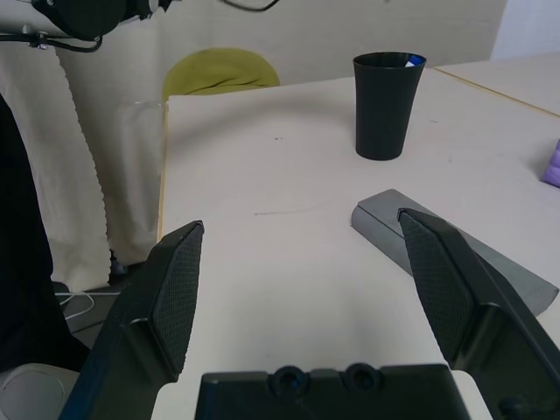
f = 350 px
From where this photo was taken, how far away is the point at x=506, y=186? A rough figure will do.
Depth: 38 cm.
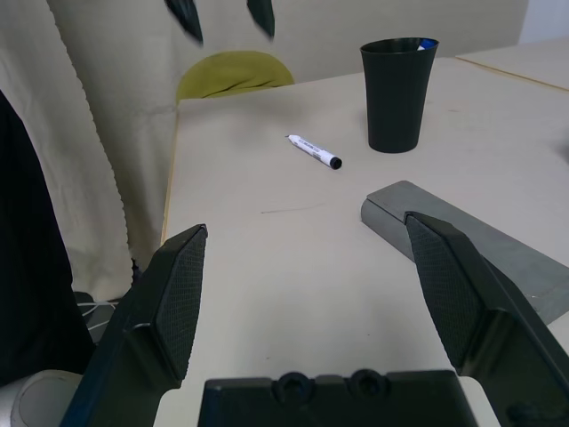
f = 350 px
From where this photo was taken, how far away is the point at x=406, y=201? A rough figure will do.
Depth: 30 cm.
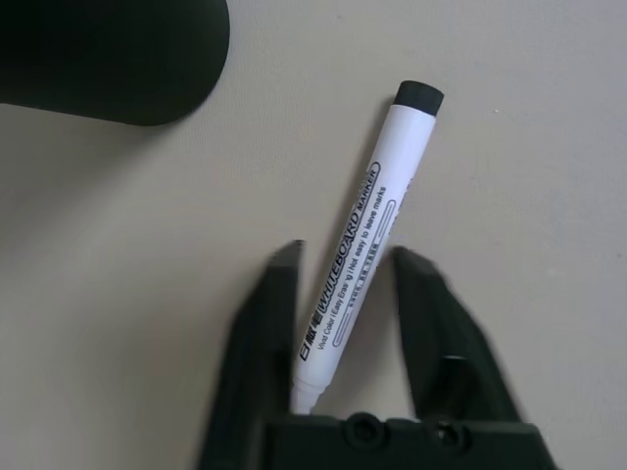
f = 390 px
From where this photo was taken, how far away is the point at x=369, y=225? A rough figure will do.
Depth: 12 cm.
